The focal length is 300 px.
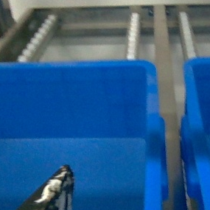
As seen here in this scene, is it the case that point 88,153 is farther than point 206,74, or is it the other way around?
point 88,153

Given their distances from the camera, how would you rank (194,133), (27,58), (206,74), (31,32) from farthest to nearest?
(31,32) → (27,58) → (206,74) → (194,133)

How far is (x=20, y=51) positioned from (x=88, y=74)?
1.766ft

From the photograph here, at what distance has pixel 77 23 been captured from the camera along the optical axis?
1068mm

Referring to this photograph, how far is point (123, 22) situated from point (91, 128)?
60.6 centimetres

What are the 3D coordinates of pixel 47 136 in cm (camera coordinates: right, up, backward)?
(-10.1, -5.7, -56.2)

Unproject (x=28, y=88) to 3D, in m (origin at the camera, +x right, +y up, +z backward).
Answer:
(-0.119, 0.027, -0.498)

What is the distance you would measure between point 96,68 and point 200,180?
0.804 ft

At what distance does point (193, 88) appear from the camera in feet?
1.260

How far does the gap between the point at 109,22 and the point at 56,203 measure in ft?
3.331

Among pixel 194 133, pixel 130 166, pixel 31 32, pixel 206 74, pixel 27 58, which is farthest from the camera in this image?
pixel 31 32

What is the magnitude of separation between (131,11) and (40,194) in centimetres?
100.7

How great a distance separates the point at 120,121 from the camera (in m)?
0.515

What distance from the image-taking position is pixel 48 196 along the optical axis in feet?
0.272

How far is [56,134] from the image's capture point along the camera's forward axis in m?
0.556

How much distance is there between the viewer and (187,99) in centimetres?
37.2

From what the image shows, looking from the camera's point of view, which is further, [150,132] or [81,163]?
[81,163]

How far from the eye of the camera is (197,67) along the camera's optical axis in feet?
1.409

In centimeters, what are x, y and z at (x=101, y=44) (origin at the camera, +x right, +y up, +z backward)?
(-1.0, 21.4, -107.3)

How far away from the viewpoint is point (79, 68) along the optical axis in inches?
18.12

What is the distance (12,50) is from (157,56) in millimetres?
430

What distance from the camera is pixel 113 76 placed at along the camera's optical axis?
46.0 cm

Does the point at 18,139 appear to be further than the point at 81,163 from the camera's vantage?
Yes
